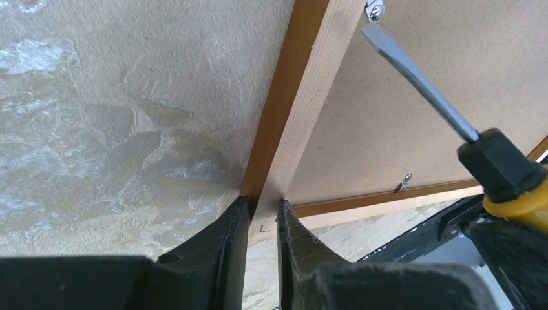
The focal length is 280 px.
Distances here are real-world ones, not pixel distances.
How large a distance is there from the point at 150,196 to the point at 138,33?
0.246 feet

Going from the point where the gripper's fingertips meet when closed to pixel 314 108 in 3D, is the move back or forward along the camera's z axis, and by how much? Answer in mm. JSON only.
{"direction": "back", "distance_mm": 36}

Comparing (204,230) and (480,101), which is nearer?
(204,230)

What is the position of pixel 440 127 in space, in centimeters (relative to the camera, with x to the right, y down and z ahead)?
(10.7, -2.0, 18.2)

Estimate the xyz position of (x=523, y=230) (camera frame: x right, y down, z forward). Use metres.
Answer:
(0.062, 0.019, 0.069)

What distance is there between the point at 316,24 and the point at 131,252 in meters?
0.148

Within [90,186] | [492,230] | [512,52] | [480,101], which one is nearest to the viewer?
[492,230]

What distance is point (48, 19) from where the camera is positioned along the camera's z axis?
0.077m

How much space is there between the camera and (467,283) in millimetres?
32

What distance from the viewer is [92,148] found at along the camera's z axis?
0.105m

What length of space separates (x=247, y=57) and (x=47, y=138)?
0.077m

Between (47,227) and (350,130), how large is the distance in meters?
0.149

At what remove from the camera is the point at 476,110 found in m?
0.188

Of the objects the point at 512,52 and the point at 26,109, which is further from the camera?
the point at 512,52

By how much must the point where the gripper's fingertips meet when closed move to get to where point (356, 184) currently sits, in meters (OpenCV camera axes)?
(0.060, -0.006, 0.037)

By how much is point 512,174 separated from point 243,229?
8.8 cm

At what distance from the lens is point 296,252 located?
0.077 metres

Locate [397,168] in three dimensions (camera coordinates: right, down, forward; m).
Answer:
(0.083, 0.008, 0.193)

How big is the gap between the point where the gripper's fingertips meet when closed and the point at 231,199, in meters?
0.021

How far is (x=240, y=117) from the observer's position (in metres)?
0.124

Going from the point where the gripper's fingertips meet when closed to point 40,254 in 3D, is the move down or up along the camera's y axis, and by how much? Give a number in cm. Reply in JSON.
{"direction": "down", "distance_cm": 2.1}

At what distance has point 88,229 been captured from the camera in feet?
0.425

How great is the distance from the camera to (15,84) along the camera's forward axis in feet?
0.272

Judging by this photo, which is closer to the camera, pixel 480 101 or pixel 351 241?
pixel 480 101

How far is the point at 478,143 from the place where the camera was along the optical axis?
7.1 centimetres

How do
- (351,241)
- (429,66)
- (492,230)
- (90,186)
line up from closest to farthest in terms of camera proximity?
(492,230)
(90,186)
(429,66)
(351,241)

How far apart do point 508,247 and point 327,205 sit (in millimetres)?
114
